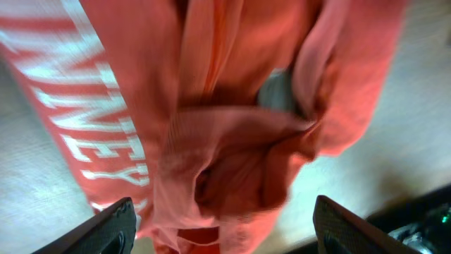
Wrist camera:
Operator: how far should the hand go to the side and up or down to be in front of the red cloth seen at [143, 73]
Robot: 5 cm left and 4 cm up should do it.
Operator: Approach-axis distance from fingertips to the red cloth, please.
Robot: About 8 cm along the axis.
